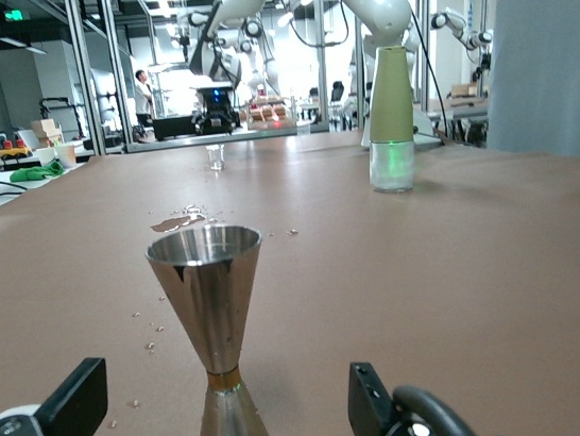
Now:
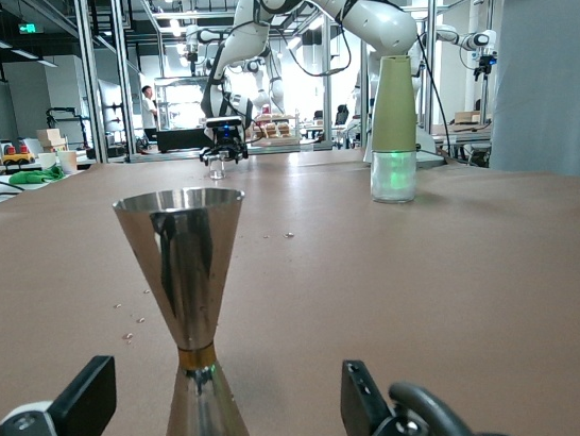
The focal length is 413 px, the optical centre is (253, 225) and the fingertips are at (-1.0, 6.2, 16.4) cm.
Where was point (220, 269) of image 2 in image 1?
[243, 306]
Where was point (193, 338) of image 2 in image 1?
[221, 364]
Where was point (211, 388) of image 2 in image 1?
[238, 405]
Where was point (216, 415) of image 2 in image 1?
[243, 428]
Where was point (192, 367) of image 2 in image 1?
[221, 388]
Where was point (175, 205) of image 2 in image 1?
[200, 252]
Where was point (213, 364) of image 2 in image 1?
[238, 384]
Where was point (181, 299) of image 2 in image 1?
[209, 333]
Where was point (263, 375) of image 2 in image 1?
[280, 381]
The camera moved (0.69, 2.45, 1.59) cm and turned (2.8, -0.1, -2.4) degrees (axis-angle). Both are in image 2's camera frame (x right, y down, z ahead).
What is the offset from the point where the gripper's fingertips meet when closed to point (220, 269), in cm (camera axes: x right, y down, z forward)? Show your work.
Same point in image 1: (243, 306)
Lens distortion: small
Corrected for the turn = (243, 306) rotated by (-2.8, 0.1, 2.4) degrees = (240, 327)
Shift in y = 327 − 269 = 58 px
Pixels from centre = 327 − 225 = 102 px
Depth = (focal length × move down − pixels from centre × move ahead) / shift = (413 × 2.45 − 102 × 1.59) / 58 = (1011.85 − 162.18) / 58 = 849.67 / 58 = 14.6 cm
Right of the camera = (x − centre x) × depth / focal length = (220 − 253) × 14.6 / 413 = -1.2 cm
Down from the camera = (y − centre y) × depth / focal length = (269 − 225) × 14.6 / 413 = 1.6 cm
From the fingertips = (right, down, depth) − fingertips = (-1.2, 1.6, 14.6) − (-1.0, 6.2, 16.4) = (-0.2, -4.6, -1.8) cm
If I closed now, would that point be between the fingertips? no
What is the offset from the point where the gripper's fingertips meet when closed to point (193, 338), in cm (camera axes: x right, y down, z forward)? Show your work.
Same point in image 1: (221, 364)
Lens distortion: small
Corrected for the turn = (221, 364) rotated by (-2.8, 0.1, 2.4) degrees = (215, 385)
Shift in y = 385 − 338 = 47 px
Pixels from centre = 385 − 225 = 160 px
Depth = (focal length × move down − pixels from centre × move ahead) / shift = (413 × 2.45 − 160 × 1.59) / 47 = (1011.85 − 254.4) / 47 = 757.45 / 47 = 16.1 cm
Right of the camera = (x − centre x) × depth / focal length = (193 − 253) × 16.1 / 413 = -2.3 cm
Down from the camera = (y − centre y) × depth / focal length = (338 − 225) × 16.1 / 413 = 4.4 cm
From the fingertips = (right, down, depth) − fingertips = (-2.3, 4.4, 16.1) − (-1.0, 6.2, 16.4) = (-1.3, -1.8, -0.3) cm
If I closed now, would that point be between the fingertips? no
